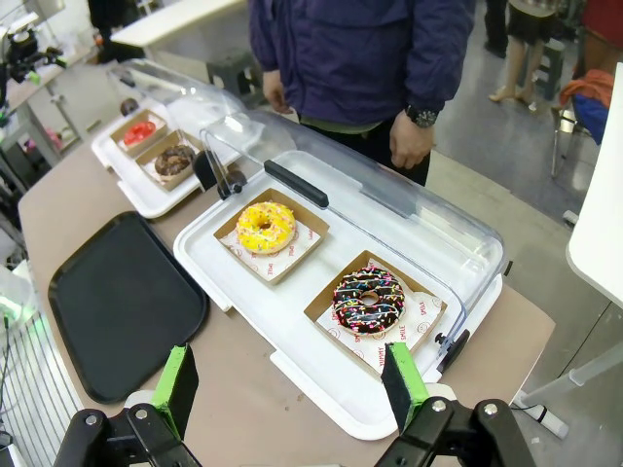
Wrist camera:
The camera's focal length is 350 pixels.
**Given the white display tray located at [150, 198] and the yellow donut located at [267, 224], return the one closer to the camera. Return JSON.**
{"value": "yellow donut"}

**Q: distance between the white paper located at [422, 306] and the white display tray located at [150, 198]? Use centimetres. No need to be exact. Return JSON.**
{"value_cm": 57}

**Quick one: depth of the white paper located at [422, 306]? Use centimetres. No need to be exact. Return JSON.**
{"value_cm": 44}

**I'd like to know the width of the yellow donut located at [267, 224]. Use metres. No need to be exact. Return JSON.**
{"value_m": 0.09}

